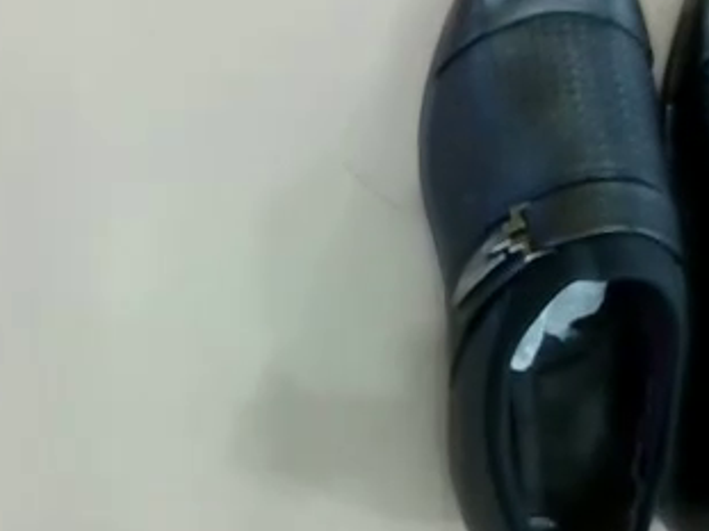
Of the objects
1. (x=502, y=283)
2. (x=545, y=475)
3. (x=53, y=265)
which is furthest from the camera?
(x=53, y=265)

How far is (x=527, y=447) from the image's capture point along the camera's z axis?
282 millimetres

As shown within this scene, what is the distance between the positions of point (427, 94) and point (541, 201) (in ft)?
0.285

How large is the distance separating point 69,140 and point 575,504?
0.247m

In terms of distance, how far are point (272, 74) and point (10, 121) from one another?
0.113 m

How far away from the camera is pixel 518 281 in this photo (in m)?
0.265

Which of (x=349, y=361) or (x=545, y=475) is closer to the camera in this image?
(x=545, y=475)

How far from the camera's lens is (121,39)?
1.079ft

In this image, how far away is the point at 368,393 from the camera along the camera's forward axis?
1.123ft

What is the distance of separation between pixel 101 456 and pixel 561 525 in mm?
191

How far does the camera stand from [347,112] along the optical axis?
338 mm

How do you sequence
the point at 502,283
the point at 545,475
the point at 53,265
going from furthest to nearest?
the point at 53,265 > the point at 545,475 > the point at 502,283

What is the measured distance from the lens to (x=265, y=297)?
33.7 centimetres

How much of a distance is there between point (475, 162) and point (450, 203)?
0.064ft

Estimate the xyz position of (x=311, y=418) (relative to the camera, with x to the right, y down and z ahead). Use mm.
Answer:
(-18, 64, 341)

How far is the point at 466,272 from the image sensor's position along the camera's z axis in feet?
0.936

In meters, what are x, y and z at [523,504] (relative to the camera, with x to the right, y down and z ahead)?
(0.058, 0.080, 0.268)

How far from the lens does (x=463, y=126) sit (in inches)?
12.10

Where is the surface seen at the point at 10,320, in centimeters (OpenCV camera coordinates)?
(-14.5, 2.2, 32.9)

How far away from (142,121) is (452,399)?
167mm

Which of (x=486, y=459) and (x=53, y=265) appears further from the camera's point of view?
(x=53, y=265)

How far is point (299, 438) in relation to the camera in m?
0.341

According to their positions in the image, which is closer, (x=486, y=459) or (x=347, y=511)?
(x=486, y=459)
